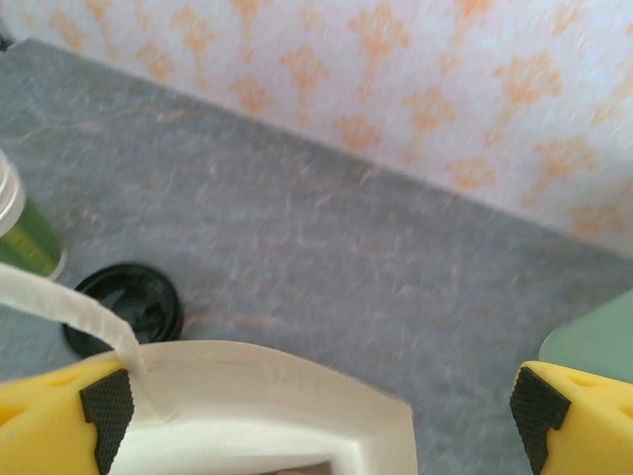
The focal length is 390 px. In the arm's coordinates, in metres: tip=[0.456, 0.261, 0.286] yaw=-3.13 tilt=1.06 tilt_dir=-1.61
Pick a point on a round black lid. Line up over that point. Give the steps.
Round black lid: pixel (135, 291)
Spot straight below the gripper: (297, 464)
Gap right in the picture ≈ -0.149 m
Gap up in the picture ≈ 0.130 m
Picture right, in the arm's axes = (cos(yaw), sin(yaw)) = (cos(-3.13), sin(-3.13)) = (-1.000, -0.012)
Picture up, in the arm's axes = (-sin(yaw), cos(yaw)) = (0.012, -1.000)
Move = gap right × picture right + gap up × picture up = -0.149 × (-1.000, -0.012) + 0.130 × (0.012, -1.000) = (0.151, -0.128) m
Target = tip + move = (0.456, 0.261) + (0.151, -0.128) = (0.607, 0.133) m
Distance to move = √(0.151² + (-0.128)²) = 0.198 m
Lined up before the move (within 0.02 m)? 0.198 ≥ 0.02, so no
